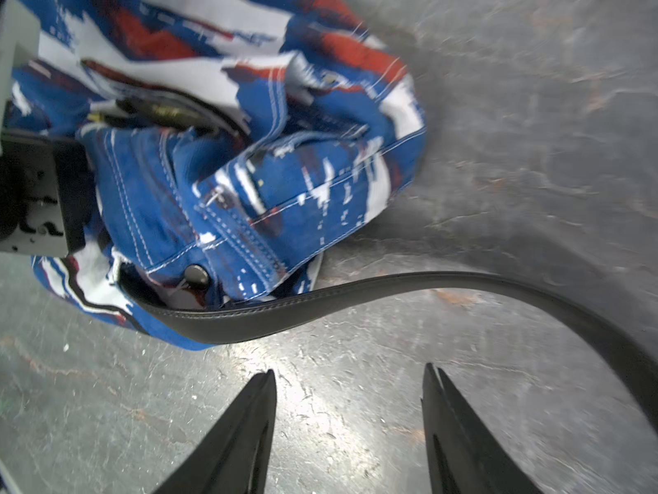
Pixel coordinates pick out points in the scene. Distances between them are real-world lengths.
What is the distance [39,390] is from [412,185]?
1.479 feet

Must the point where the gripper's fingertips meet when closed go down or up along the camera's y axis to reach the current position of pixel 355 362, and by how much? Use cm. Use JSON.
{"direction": "down", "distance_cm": 4.0}

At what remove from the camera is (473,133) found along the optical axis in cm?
21.4

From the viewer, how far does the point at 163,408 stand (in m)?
0.28

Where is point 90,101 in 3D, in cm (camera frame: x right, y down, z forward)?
(-16.8, -9.6, 20.4)

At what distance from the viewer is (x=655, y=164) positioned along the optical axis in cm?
17.8

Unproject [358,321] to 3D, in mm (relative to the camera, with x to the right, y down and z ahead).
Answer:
(25, 58, 232)

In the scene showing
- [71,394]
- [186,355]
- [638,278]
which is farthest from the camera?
[71,394]

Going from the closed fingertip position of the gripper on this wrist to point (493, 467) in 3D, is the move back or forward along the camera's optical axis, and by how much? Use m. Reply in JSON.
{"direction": "back", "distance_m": 0.033}

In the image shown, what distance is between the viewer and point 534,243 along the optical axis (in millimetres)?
197

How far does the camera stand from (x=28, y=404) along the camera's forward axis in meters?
0.33

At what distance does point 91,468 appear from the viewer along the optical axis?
301 mm

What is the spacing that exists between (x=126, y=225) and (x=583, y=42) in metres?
0.34

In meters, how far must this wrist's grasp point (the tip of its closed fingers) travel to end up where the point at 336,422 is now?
0.16

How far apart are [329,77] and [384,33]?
0.10 m

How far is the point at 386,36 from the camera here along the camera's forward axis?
0.784ft

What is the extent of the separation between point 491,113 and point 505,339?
0.16m

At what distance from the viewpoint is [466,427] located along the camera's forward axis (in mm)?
75

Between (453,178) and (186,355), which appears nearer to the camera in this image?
(453,178)

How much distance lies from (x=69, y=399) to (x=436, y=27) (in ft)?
1.65

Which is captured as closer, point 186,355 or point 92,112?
point 92,112

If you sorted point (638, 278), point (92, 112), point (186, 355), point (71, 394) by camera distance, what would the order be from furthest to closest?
point (71, 394)
point (186, 355)
point (92, 112)
point (638, 278)

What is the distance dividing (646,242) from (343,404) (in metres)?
0.25

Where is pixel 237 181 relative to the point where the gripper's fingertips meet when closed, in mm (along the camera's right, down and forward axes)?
(-54, -81, 52)

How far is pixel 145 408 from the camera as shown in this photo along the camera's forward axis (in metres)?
0.29

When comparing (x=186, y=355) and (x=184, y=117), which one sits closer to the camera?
(x=184, y=117)

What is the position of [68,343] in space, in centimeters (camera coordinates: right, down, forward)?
(-28.6, 9.8, 32.2)
